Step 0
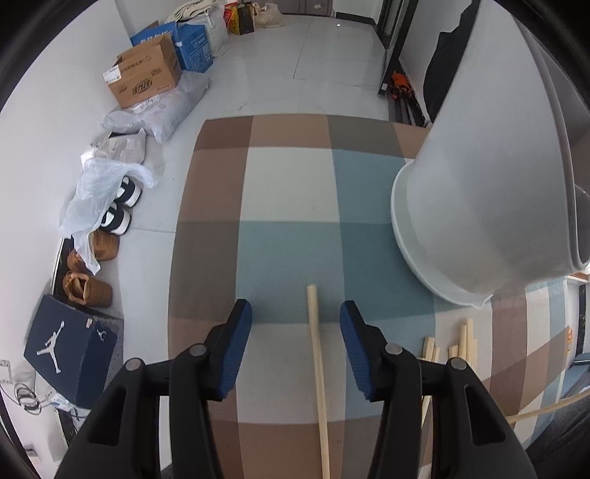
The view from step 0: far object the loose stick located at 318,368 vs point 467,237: loose stick located at 318,368
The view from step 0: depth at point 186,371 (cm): 6
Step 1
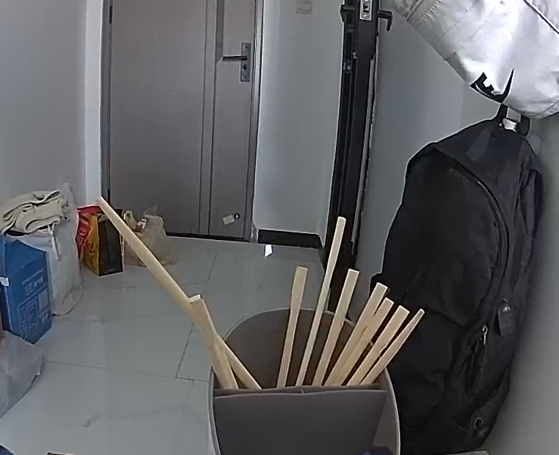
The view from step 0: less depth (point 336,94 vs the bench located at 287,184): bench located at 287,184
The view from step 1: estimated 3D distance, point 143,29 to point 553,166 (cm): 231
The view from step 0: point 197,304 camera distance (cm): 12
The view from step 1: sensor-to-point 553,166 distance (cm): 50
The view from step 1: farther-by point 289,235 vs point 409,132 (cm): 150
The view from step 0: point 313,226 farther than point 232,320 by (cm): 4
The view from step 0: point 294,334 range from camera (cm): 12
